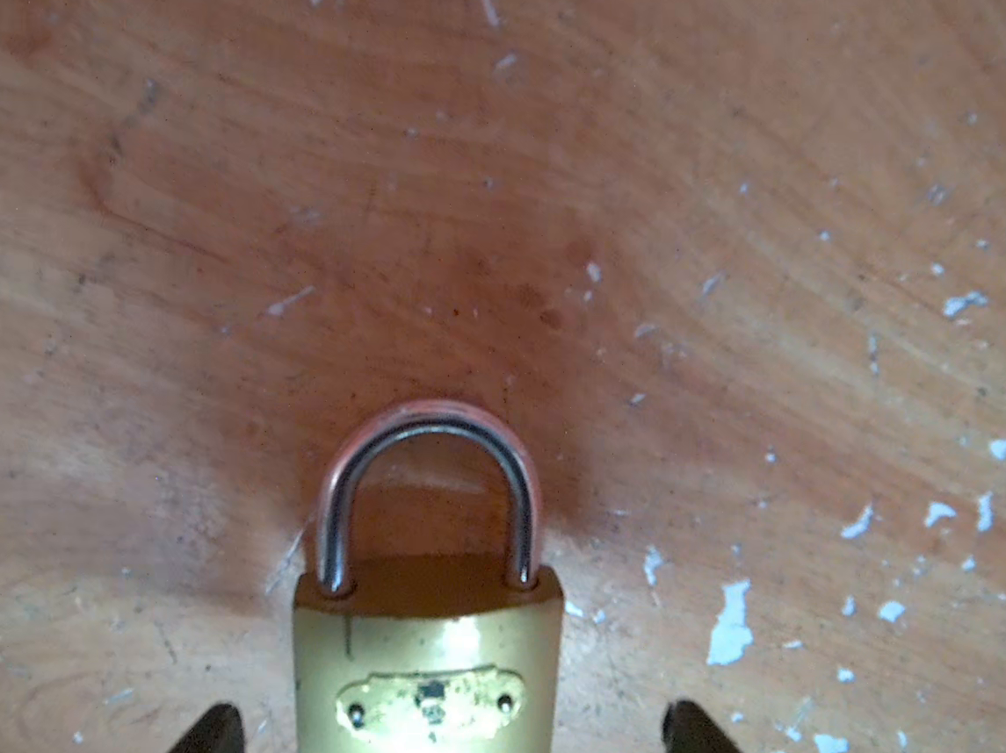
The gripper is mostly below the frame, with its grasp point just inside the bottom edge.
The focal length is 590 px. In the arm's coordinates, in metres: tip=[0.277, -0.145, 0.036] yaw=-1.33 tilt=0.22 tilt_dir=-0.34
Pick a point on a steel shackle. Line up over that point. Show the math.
Steel shackle: pixel (432, 414)
Spot straight below the gripper: (438, 693)
Error right in the image ≈ 0.001 m
Error up in the image ≈ 0.044 m
Image right, in the arm's axes = (cos(yaw), sin(yaw)) = (cos(-1.33), sin(-1.33)) = (0.238, -0.971)
Image up, in the arm's axes = (-sin(yaw), cos(yaw)) = (0.971, 0.238)
Move = error right × image right + error up × image up = 0.001 × (0.238, -0.971) + 0.044 × (0.971, 0.238) = (0.043, 0.010) m
Goal = tip + move = (0.277, -0.145) + (0.043, 0.010) = (0.320, -0.135) m
Distance to move = √(0.043² + 0.010²) = 0.044 m
Lined up before moving (within 0.02 m)? 0.044 ≥ 0.02, so no
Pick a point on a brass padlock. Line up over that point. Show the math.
Brass padlock: pixel (427, 638)
Spot straight below the gripper: (438, 693)
Error right in the image ≈ -0.001 m
Error up in the image ≈ 0.011 m
Image right, in the arm's axes = (cos(yaw), sin(yaw)) = (cos(-1.33), sin(-1.33)) = (0.238, -0.971)
Image up, in the arm's axes = (-sin(yaw), cos(yaw)) = (0.971, 0.238)
Move = error right × image right + error up × image up = -0.001 × (0.238, -0.971) + 0.011 × (0.971, 0.238) = (0.010, 0.004) m
Goal = tip + move = (0.277, -0.145) + (0.010, 0.004) = (0.287, -0.141) m
Distance to move = √(0.010² + 0.004²) = 0.011 m
Lined up before moving (within 0.02 m)? 0.011 < 0.02, so yes
